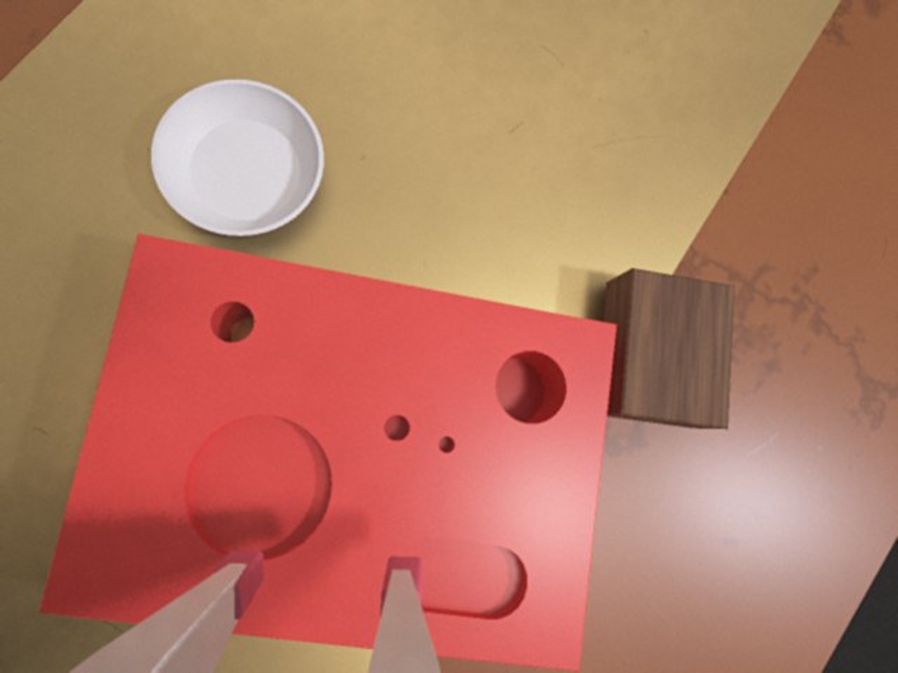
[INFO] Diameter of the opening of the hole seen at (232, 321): 15 millimetres
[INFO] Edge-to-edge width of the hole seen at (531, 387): 28 millimetres
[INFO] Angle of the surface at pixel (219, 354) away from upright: 90°
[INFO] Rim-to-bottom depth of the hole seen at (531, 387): 27 millimetres
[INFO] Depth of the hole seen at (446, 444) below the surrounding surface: 8 millimetres
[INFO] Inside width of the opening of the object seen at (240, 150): 63 millimetres
